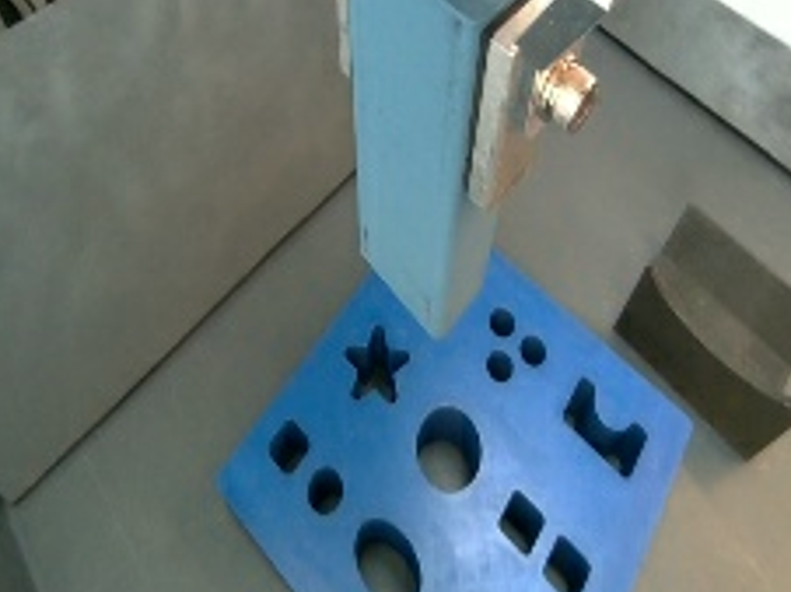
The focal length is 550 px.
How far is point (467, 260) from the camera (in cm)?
17.9
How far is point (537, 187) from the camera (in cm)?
52.1
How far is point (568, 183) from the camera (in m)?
0.524
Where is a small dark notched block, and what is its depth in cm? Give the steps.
Position in the image: (722, 324)
Endpoints: (672, 384), (779, 278)
Span in the image = √((779 - 672)² + (384 - 278)²) = 151 px
Physical span ≈ 11.2 cm
Distance from the camera = focal length × physical span / span in the image = 550 × 11.2 / 151 = 40.8 cm
